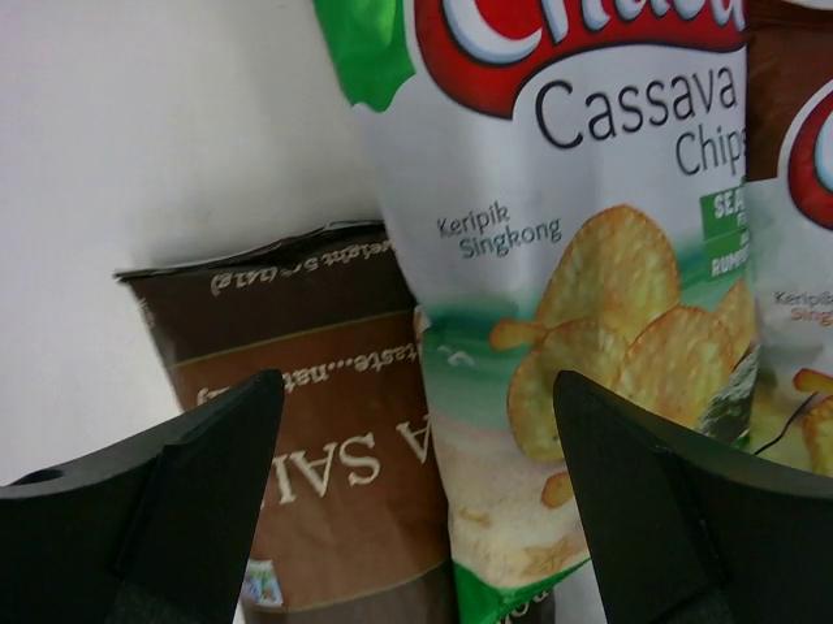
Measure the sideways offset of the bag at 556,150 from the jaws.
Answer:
Right by 3.8 cm
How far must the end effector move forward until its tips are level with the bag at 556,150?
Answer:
Approx. 4.2 cm
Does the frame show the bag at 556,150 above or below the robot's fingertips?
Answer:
Above
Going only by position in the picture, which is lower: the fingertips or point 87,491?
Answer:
Point 87,491
